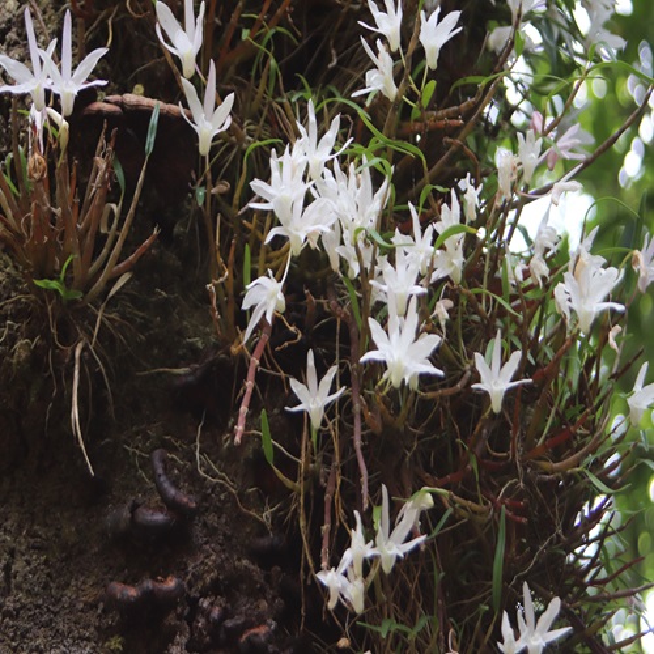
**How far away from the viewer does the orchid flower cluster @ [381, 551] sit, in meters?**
0.592 meters

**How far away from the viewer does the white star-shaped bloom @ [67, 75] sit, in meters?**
0.621 meters

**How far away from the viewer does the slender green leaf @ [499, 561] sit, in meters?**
0.623 meters

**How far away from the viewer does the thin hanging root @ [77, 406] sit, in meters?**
0.651 meters

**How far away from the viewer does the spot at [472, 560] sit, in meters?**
0.670 meters

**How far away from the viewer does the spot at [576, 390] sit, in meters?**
0.688 meters

